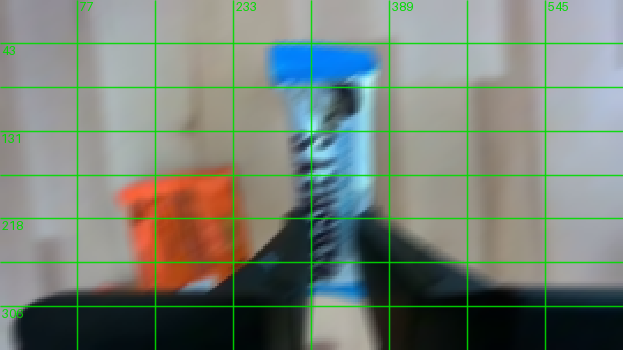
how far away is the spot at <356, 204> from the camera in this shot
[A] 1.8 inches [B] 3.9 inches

[B] 3.9 inches

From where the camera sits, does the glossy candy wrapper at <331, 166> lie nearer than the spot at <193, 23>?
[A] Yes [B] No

[A] Yes

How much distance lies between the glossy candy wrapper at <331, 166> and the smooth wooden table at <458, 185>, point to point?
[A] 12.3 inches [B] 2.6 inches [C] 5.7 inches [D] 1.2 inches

[B] 2.6 inches

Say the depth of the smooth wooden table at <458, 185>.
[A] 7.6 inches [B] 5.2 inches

[B] 5.2 inches

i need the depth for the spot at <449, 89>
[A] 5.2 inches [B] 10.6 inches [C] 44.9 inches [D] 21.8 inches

[A] 5.2 inches

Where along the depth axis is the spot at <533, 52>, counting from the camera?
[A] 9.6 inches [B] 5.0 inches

[B] 5.0 inches

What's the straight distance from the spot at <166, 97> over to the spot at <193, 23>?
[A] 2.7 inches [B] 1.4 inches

[B] 1.4 inches

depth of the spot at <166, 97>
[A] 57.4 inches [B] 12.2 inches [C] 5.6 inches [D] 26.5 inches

[C] 5.6 inches

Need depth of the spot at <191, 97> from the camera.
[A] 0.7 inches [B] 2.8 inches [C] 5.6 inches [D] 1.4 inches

[C] 5.6 inches

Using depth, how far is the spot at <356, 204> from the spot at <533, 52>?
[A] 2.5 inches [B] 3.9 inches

[B] 3.9 inches

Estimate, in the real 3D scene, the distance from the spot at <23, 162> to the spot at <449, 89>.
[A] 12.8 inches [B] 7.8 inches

[B] 7.8 inches

